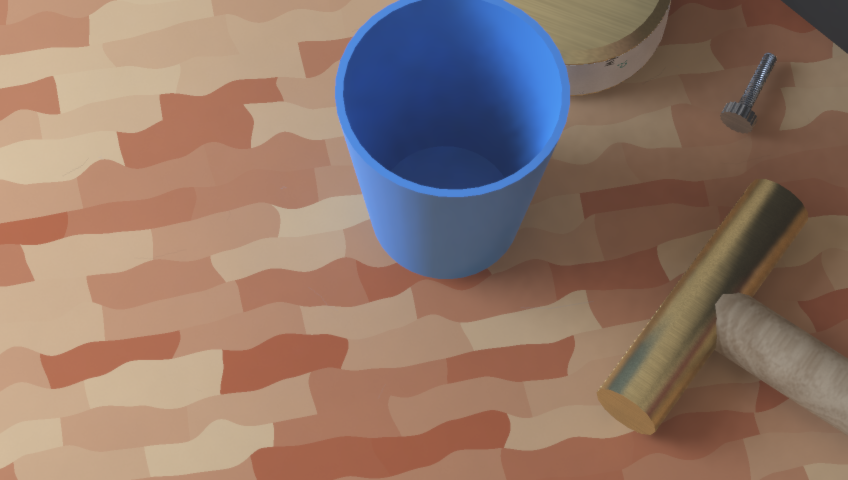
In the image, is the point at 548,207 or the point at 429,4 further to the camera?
the point at 548,207

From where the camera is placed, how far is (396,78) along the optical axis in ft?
3.126

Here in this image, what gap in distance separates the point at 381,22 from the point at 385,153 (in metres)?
0.081

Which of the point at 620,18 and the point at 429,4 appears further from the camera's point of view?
the point at 620,18

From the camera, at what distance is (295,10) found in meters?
1.033

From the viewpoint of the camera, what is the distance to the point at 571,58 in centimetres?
98.9

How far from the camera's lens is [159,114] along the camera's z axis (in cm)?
101.1

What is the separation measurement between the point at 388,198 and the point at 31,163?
0.172 meters

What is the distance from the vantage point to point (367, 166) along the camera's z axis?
89.4 centimetres

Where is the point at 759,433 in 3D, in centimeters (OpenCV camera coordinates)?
(12.9, 7.5, 95.8)

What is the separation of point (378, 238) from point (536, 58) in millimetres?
108

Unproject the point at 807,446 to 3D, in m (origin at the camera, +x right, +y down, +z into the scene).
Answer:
(0.148, 0.079, 0.956)

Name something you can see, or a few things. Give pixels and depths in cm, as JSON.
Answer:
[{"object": "cup", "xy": [450, 127], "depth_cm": 99.2}, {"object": "bolt", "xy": [742, 110], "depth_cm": 100.1}]

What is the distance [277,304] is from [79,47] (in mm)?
143

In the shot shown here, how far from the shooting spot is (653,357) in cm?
94.2

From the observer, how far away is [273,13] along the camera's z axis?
1032 mm

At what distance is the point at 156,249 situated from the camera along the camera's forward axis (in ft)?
3.235
